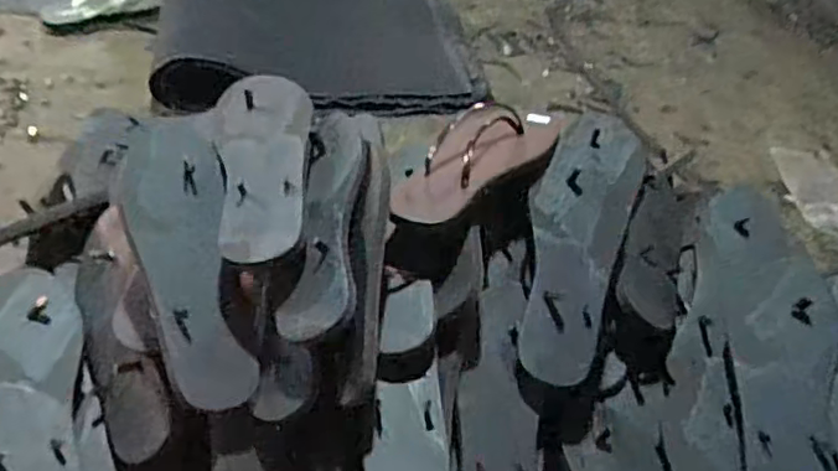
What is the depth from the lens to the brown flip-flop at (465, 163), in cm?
73.3
